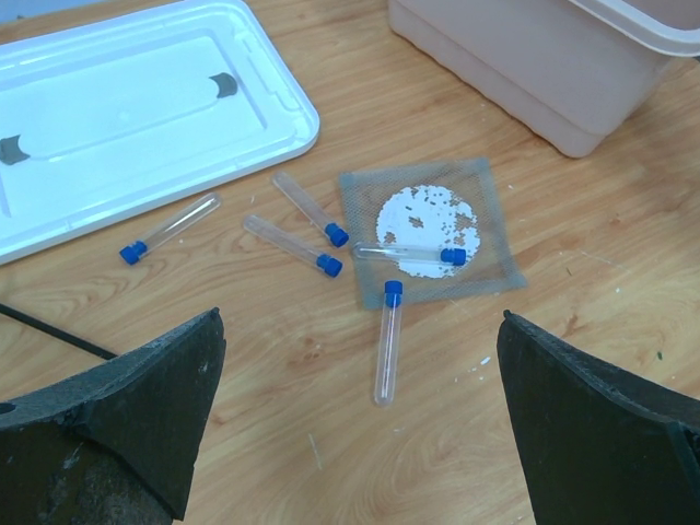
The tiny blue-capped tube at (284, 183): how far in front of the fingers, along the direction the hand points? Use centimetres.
21.6

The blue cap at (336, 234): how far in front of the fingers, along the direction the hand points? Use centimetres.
16.6

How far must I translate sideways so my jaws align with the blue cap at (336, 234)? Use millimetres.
left 22

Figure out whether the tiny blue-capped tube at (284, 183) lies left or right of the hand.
left

